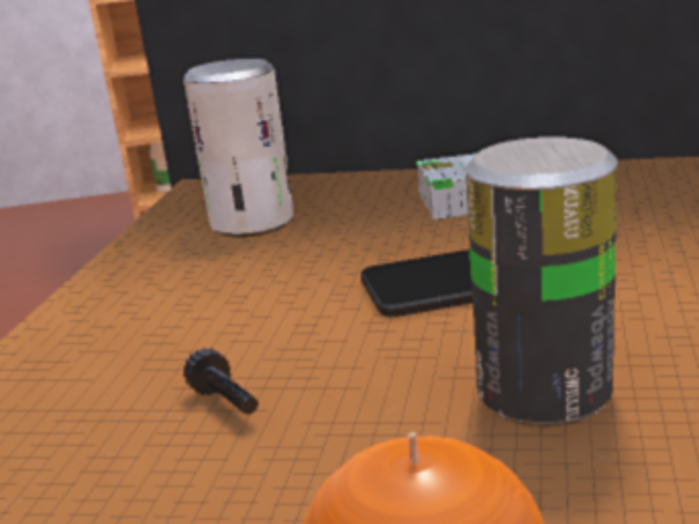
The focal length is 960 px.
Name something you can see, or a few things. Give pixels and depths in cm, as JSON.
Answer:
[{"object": "can", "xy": [239, 145], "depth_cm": 70.7}, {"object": "bolt", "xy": [214, 378], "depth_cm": 49.0}]

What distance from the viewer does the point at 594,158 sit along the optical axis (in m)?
0.412

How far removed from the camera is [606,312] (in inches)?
16.85

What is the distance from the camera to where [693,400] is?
449 mm

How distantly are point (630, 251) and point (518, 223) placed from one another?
25.3 centimetres

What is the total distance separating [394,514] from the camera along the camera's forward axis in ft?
0.906

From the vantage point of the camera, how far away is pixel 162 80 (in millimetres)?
873

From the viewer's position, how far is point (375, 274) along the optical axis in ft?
2.027

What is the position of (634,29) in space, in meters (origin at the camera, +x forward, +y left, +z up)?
(0.782, -0.230, 0.186)

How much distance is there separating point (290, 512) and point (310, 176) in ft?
1.659

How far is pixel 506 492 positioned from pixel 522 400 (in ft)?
0.498

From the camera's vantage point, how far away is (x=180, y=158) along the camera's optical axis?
898 millimetres

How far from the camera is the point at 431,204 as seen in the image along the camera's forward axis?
731mm

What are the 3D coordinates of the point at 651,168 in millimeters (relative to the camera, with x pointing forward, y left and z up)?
(792, -250, 77)

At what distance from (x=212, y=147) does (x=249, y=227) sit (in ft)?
0.212
